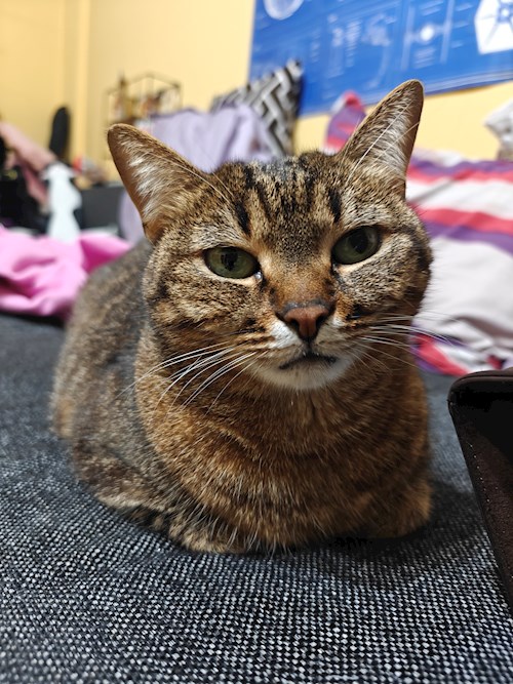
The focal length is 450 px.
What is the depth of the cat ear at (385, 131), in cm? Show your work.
Edge pixels: (418, 80), (364, 171)
Actual size ≈ 5.3 cm
Size in pixels = √((418 - 364)² + (171 - 80)²) = 106 px
Depth = focal length · actual size / size in pixels = 450 · 5.3 / 106 = 22.5 cm
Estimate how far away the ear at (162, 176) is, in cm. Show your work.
Edge pixels: (112, 125), (196, 188)
Actual size ≈ 5.0 cm
Size in pixels = √((196 - 112)² + (188 - 125)²) = 105 px
Depth = focal length · actual size / size in pixels = 450 · 5.0 / 105 = 21.4 cm
